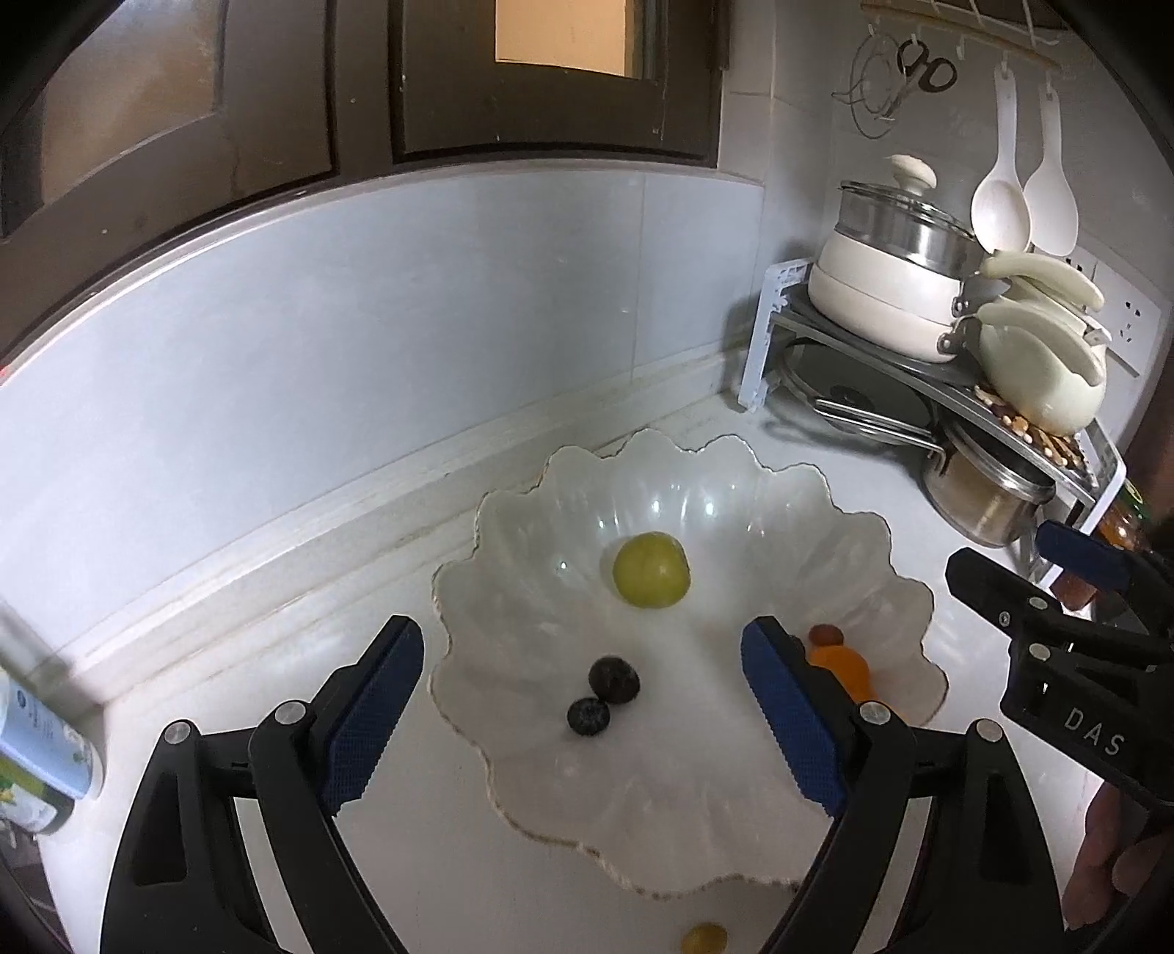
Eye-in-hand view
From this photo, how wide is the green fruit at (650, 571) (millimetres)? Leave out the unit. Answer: 46
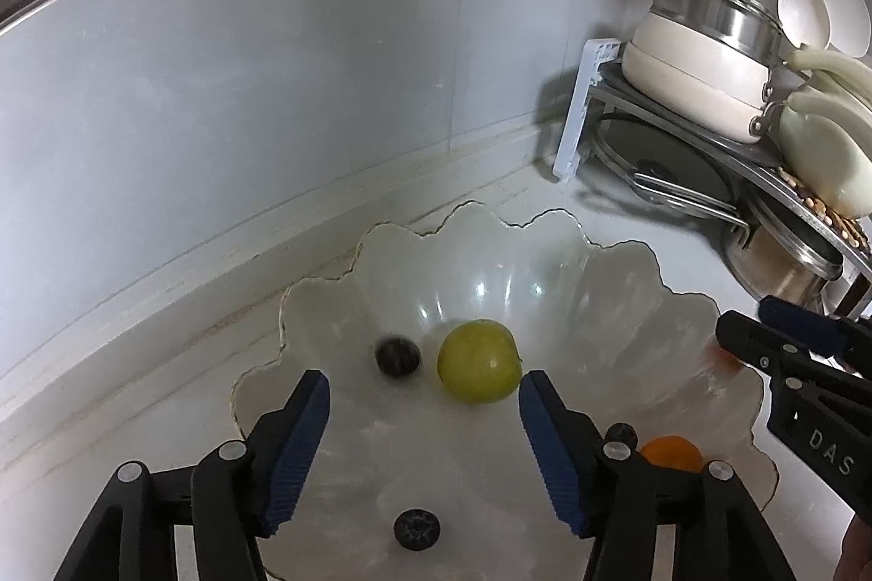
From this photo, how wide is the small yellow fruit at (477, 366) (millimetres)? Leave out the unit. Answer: 44
